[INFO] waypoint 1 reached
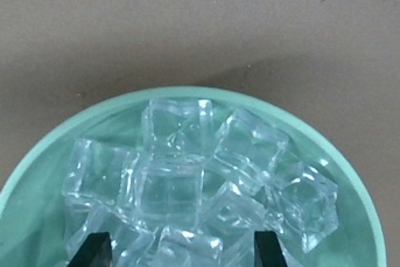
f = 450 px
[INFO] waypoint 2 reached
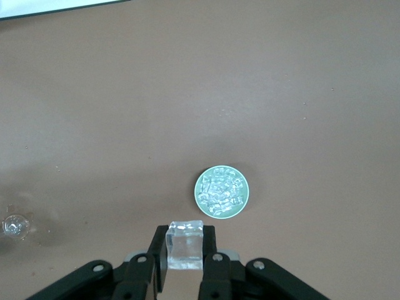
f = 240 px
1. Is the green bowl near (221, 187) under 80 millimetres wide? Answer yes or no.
no
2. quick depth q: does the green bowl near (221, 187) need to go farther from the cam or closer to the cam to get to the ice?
closer
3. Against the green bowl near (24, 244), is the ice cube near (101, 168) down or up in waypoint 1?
up
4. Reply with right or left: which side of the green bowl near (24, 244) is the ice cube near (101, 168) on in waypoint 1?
right
